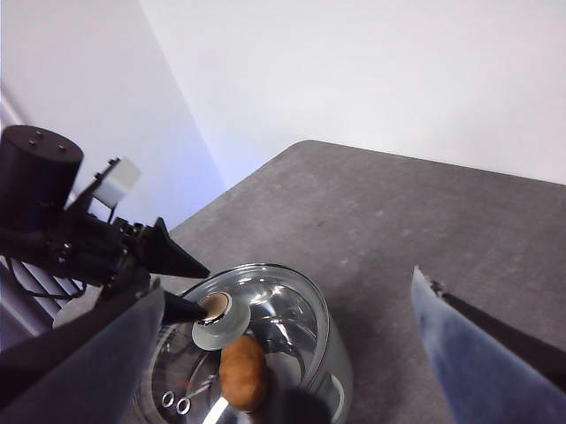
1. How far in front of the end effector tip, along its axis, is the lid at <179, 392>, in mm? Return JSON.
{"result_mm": 262}
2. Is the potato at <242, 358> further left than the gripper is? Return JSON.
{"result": true}
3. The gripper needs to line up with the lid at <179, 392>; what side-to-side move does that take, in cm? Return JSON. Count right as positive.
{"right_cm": -13.4}
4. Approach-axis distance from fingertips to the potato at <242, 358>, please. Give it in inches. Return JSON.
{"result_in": 10.4}
